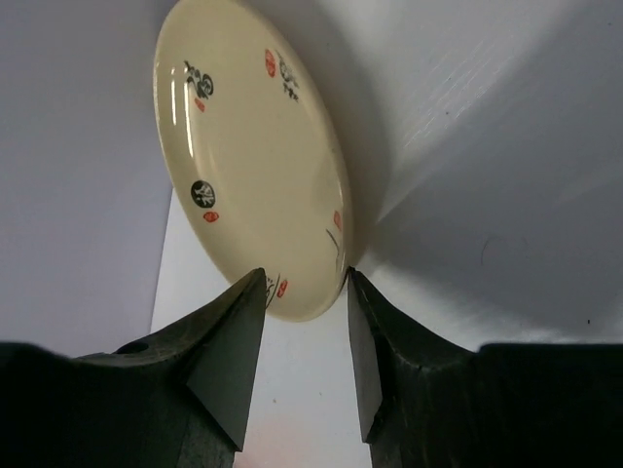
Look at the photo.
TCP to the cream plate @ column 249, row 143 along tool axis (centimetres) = 6.7
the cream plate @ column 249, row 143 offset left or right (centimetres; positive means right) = -2.8
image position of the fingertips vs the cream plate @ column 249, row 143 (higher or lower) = lower
